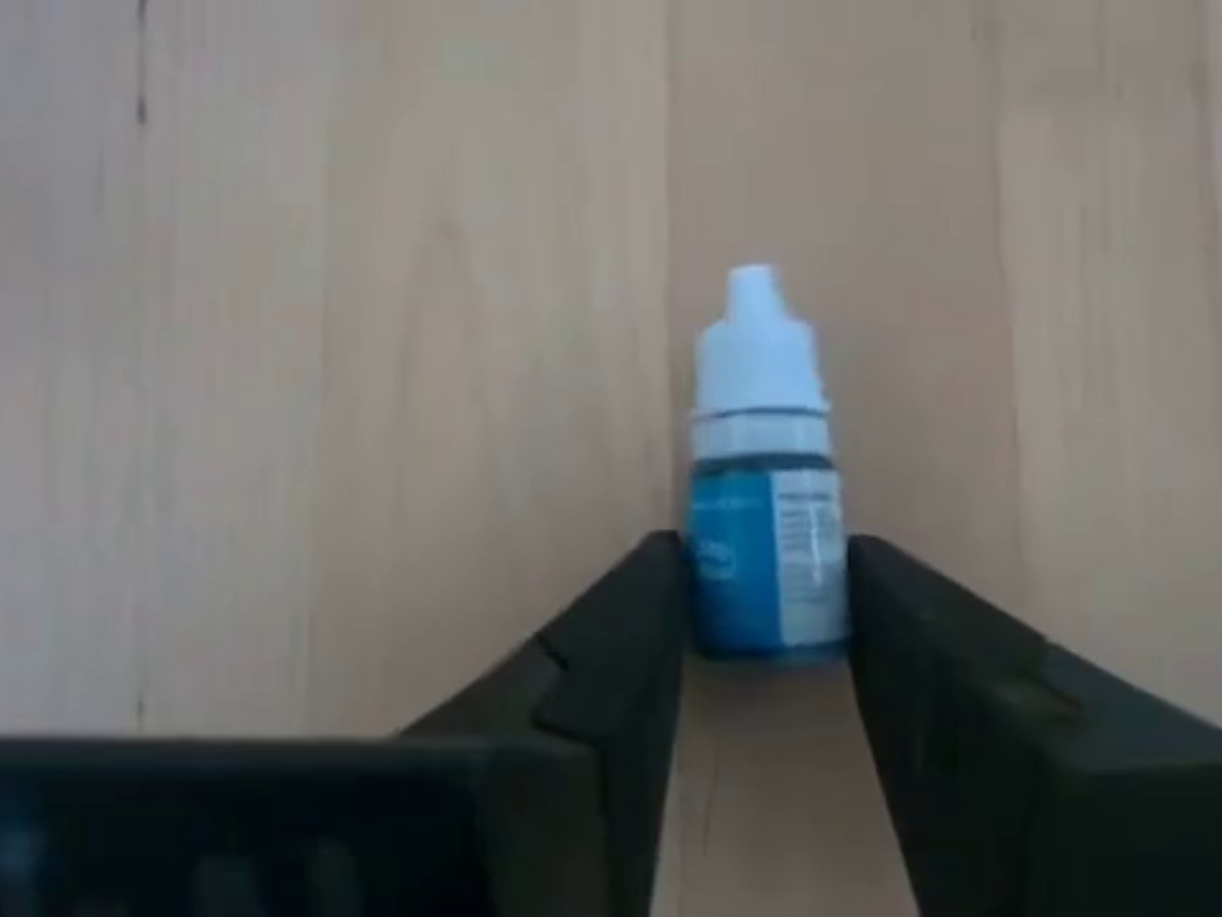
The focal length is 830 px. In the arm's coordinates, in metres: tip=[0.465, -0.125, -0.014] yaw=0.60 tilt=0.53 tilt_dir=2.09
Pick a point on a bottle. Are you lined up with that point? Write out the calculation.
Bottle: at (767, 508)
Where the gripper would land: (764, 599)
Offset right in the image ≈ -0.003 m
Offset up in the image ≈ 0.010 m
Image right, in the arm's axes = (cos(yaw), sin(yaw)) = (cos(0.60), sin(0.60)) = (0.825, 0.565)
Image up, in the arm's axes = (-sin(yaw), cos(yaw)) = (-0.565, 0.825)
Move = offset right × image right + offset up × image up = -0.003 × (0.825, 0.565) + 0.010 × (-0.565, 0.825) = (-0.008, 0.007) m
Goal = tip + move = (0.465, -0.125) + (-0.008, 0.007) = (0.457, -0.118) m
Length of the move = √((-0.008)² + 0.007²) = 0.011 m
Lined up (within 0.02 m)? 0.011 < 0.02, so yes
